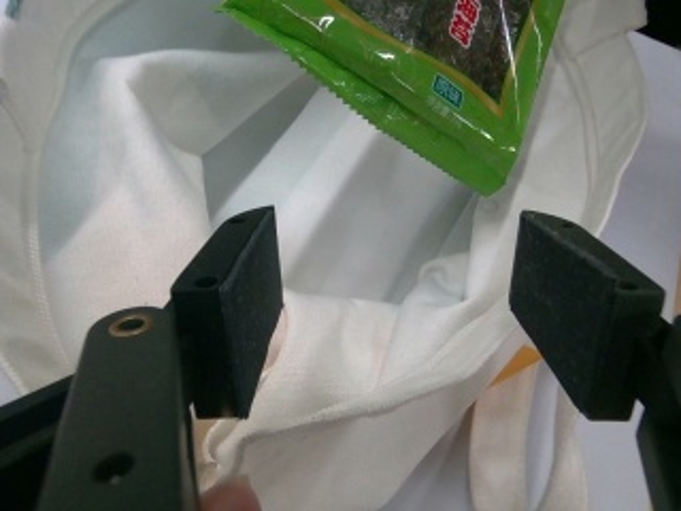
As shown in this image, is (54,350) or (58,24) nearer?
(54,350)

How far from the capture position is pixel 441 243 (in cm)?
23.8

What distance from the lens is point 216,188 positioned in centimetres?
24.1

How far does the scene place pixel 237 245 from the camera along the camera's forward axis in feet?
0.299

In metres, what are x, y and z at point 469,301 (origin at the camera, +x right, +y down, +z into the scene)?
(0.046, 0.016, 0.162)

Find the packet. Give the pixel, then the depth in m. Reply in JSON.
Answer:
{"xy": [426, 73], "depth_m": 0.153}

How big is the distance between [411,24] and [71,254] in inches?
5.05

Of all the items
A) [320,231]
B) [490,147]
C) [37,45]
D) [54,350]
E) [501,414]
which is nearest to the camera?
[54,350]

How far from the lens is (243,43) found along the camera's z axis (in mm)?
238

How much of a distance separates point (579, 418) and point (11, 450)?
0.695 ft

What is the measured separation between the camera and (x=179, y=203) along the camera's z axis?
15.9cm

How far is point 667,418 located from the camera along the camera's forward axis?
60mm

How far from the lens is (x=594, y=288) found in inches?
3.05

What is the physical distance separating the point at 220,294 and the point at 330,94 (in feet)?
0.767

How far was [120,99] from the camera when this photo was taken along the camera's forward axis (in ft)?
0.528

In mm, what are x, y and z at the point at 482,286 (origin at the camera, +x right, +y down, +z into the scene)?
(53, 11, 169)

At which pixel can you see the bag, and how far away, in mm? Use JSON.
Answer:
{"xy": [128, 169], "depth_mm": 154}

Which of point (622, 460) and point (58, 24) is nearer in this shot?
point (58, 24)

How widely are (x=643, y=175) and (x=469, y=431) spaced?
0.213 m
